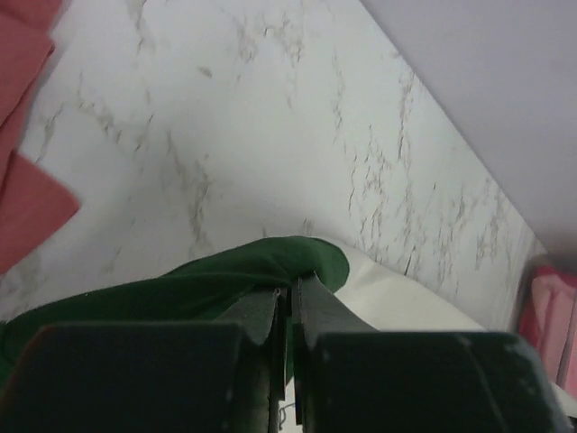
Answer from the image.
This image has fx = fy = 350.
For point column 125, row 252 versus point column 451, row 171, closer to the camera is point column 125, row 252.
From the lens, point column 556, row 276 is about 596mm away.
Seen from the camera, point column 52, row 113 lies at a depth of 205mm.
Between point column 37, row 86 and point column 367, row 56, the one lying at greater depth is point column 367, row 56.
The depth at point column 505, row 26 is 316mm.
Straight-line distance, point column 37, row 86 to point column 556, row 276: 736mm.
The actual distance between point column 367, row 56 and point column 451, row 171 is close to 193mm.
